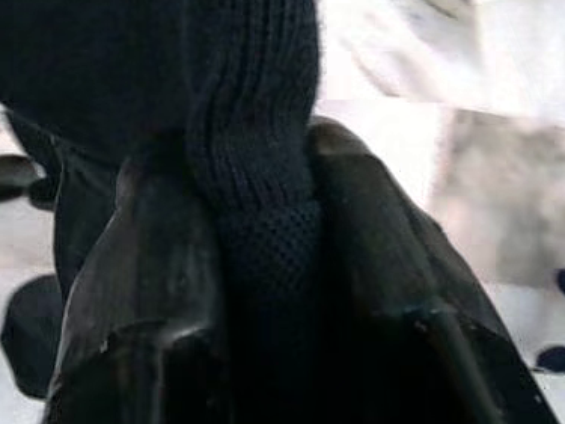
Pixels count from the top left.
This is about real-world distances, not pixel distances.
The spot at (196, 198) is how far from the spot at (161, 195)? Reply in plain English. I get 0.4 centimetres.
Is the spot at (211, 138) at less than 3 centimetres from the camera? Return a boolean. false
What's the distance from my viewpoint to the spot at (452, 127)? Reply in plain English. Its depth is about 103.4 centimetres.
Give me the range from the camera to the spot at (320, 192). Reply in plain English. Approximately 7.2 centimetres.
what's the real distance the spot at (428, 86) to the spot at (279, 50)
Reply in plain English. Just about 102.5 centimetres.
